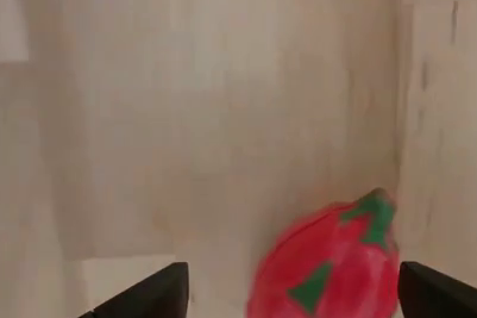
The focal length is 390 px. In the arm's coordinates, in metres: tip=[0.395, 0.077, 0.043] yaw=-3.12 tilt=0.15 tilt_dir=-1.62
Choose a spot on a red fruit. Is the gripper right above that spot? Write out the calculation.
Red fruit: pixel (322, 301)
Going straight down, the gripper lands at: (295, 252)
Gap right in the image ≈ 0.009 m
Gap up in the image ≈ -0.014 m
Image right, in the arm's axes = (cos(yaw), sin(yaw)) = (cos(-3.12), sin(-3.12)) = (-1.000, -0.022)
Image up, in the arm's axes = (-sin(yaw), cos(yaw)) = (0.022, -1.000)
Move = gap right * image right + gap up * image up = 0.009 * (-1.000, -0.022) + (-0.014) * (0.022, -1.000) = (-0.009, 0.014) m
Goal = tip + move = (0.395, 0.077) + (-0.009, 0.014) = (0.386, 0.091) m
Length of the move = sqrt((-0.009)^2 + 0.014^2) = 0.017 m
Lined up (within 0.02 m)? 0.017 < 0.02, so yes
